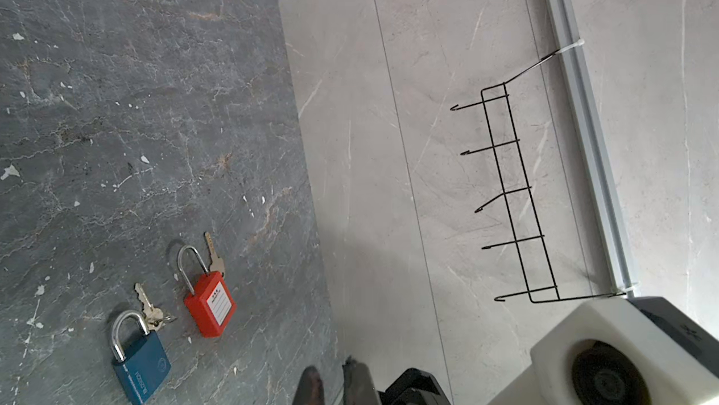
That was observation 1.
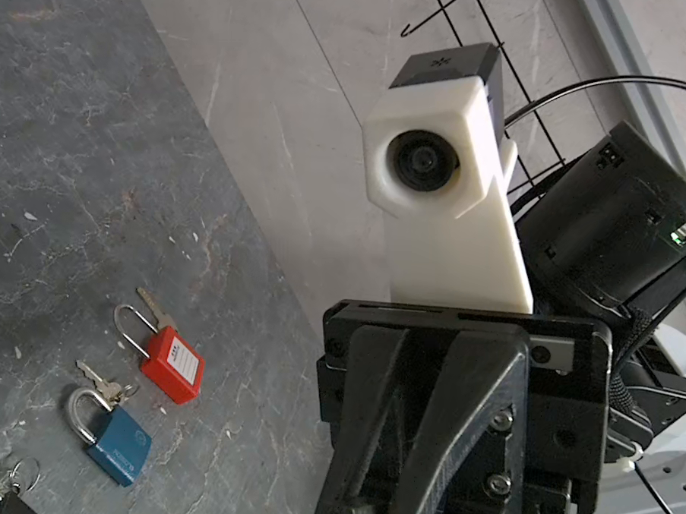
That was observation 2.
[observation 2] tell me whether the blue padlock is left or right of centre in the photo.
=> left
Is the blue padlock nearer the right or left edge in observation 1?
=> left
